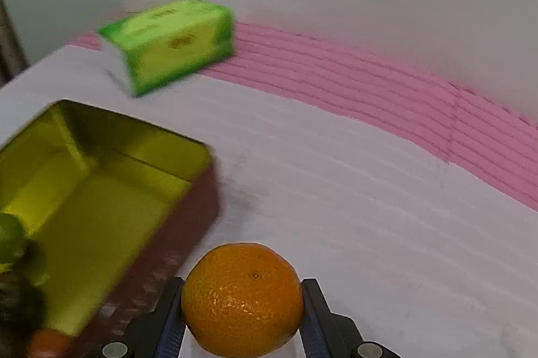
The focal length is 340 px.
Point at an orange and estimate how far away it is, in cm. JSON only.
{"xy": [240, 293], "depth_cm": 9.6}
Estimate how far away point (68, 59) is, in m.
0.423
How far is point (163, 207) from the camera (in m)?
0.235
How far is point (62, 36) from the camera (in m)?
0.729
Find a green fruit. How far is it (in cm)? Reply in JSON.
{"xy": [4, 237], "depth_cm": 19.0}
